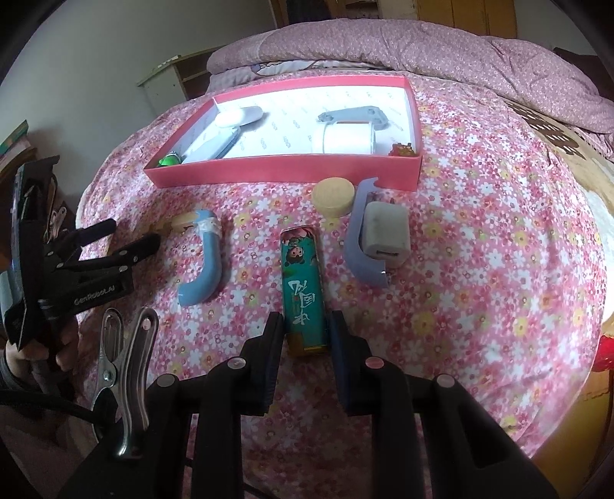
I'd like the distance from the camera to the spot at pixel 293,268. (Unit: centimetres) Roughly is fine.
14
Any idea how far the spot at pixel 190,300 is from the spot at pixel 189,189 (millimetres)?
136
